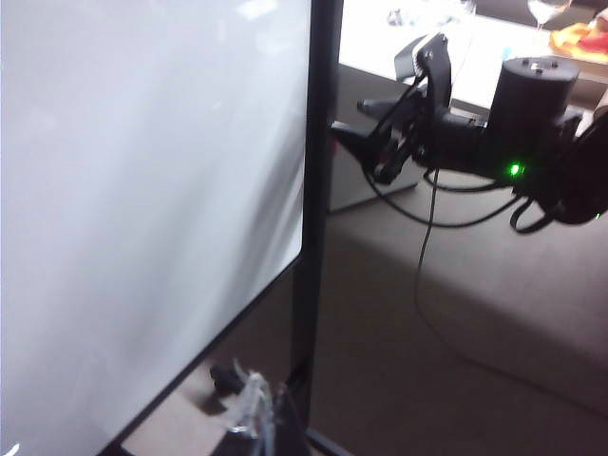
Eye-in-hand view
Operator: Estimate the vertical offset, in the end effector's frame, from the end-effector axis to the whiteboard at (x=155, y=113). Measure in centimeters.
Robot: up 0.4
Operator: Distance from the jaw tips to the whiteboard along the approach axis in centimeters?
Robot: 23.6
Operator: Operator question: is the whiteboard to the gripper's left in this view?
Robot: yes
